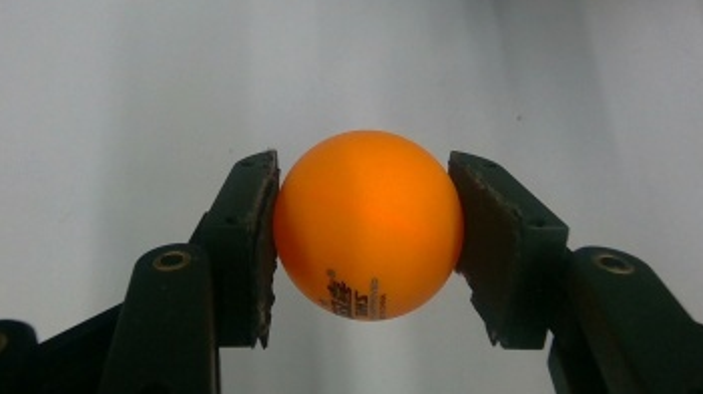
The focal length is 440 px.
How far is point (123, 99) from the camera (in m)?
0.234
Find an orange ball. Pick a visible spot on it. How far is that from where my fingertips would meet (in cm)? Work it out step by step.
Where the fingertips would meet: at (365, 184), depth ~ 11.2 cm
Orange ball: at (368, 224), depth ~ 7.1 cm
Forward = object depth - fingertip depth = 7.1 - 11.2 = -4.1 cm
Right of the fingertips ~ -0.3 cm
Down from the fingertips ~ 0.4 cm
Distance = sqrt(forward**2 + right**2 + down**2) = sqrt((-4.1)**2 + (-0.3)**2 + 0.4**2) = 4.1 cm
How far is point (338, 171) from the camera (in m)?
0.076
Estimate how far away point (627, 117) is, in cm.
19.4
